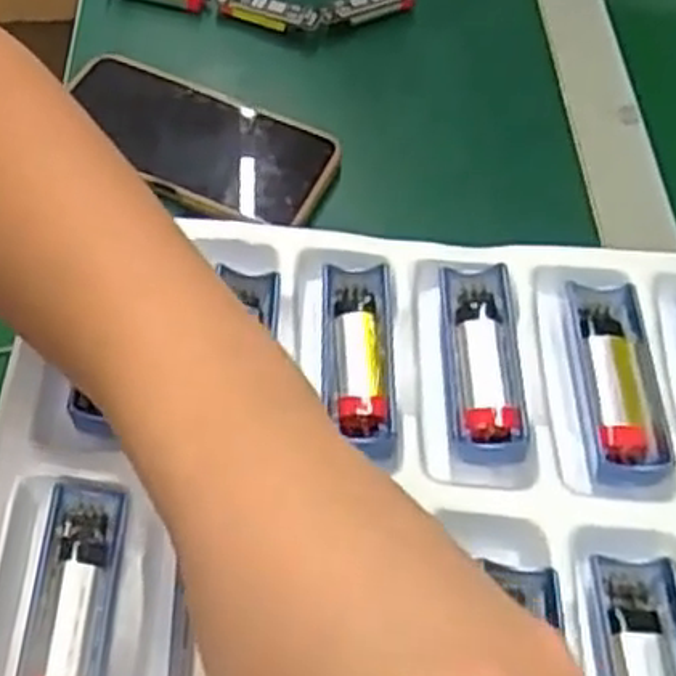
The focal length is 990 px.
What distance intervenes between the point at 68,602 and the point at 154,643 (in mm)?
33

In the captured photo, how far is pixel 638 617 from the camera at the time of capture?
372 mm

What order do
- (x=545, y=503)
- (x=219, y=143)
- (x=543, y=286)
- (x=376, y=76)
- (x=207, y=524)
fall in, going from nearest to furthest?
(x=207, y=524)
(x=545, y=503)
(x=543, y=286)
(x=219, y=143)
(x=376, y=76)

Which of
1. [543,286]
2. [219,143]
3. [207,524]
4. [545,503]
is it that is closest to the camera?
[207,524]

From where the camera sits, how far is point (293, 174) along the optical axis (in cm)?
54.1

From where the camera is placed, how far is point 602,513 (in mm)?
391

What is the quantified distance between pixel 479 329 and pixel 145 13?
33.3 centimetres

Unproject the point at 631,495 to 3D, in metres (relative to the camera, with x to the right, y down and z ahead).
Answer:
(0.104, 0.054, 0.397)

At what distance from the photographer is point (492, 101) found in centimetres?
59.6

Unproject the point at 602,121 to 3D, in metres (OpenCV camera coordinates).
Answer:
(0.157, -0.132, 0.609)

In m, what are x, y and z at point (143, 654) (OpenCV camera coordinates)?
(-0.067, 0.104, 0.350)

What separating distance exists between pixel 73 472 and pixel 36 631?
5.5 centimetres

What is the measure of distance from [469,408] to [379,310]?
53 millimetres

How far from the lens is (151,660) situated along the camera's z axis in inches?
13.71

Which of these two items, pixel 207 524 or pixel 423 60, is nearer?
pixel 207 524

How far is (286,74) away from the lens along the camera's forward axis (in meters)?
0.59

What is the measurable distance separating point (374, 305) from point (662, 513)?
127 millimetres

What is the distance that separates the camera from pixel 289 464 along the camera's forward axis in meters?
0.26

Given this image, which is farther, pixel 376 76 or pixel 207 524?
pixel 376 76

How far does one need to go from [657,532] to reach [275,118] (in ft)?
0.97

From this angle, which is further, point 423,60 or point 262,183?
point 423,60

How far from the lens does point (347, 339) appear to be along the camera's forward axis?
1.370ft

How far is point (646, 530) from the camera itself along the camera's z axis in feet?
1.27
